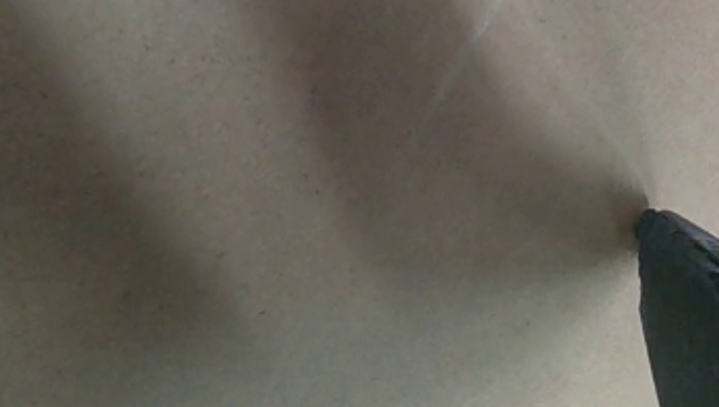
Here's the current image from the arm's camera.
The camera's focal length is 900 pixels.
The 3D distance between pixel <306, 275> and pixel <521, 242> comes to 3.8 centimetres.
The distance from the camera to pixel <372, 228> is 13.0 centimetres.
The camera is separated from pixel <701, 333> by 11.9 centimetres.
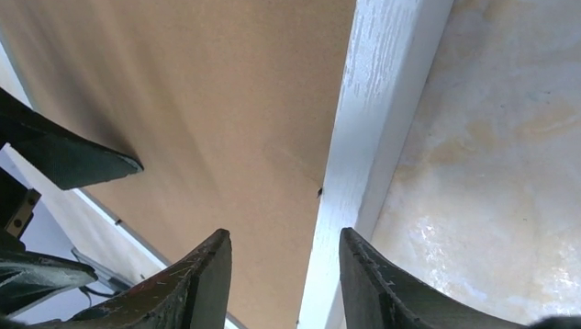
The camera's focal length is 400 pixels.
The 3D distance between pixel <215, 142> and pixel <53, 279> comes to 12.1 centimetres.
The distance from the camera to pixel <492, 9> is 10.9 centimetres.
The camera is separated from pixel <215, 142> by 20.5 centimetres.
